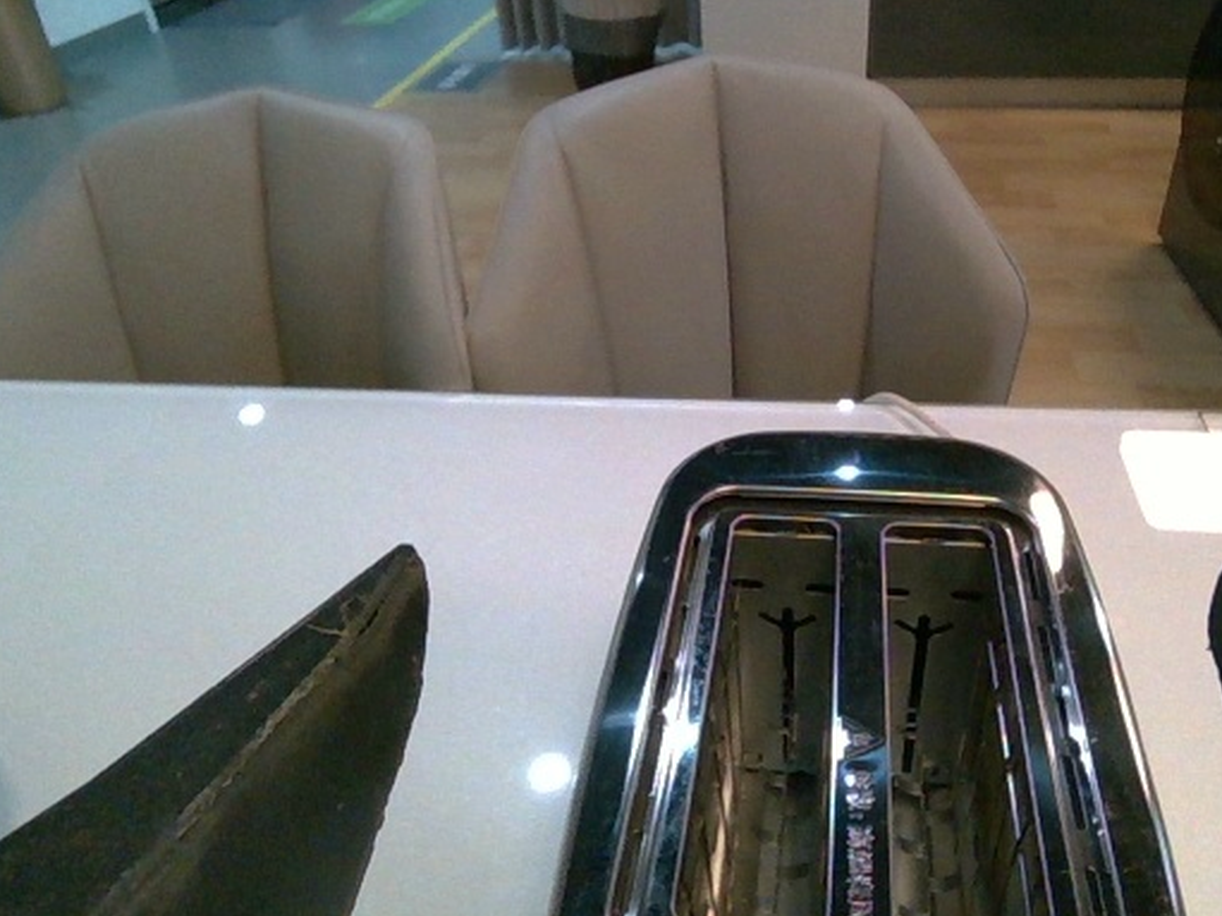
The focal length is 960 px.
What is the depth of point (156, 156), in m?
0.853
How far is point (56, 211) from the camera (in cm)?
83.9
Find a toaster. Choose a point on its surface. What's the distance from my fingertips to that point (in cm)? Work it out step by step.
Where the fingertips would meet: pixel (813, 585), depth: about 10.0 cm
Toaster: pixel (859, 721), depth: about 26.8 cm
Ahead = object depth - fingertip depth = 26.8 - 10.0 = 16.8 cm
Right of the fingertips: about 2.6 cm
Down from the fingertips: about 7.6 cm
Distance = sqrt(ahead^2 + right^2 + down^2) = sqrt(16.8^2 + 2.6^2 + 7.6^2) = 18.6 cm
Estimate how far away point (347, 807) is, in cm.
8.3
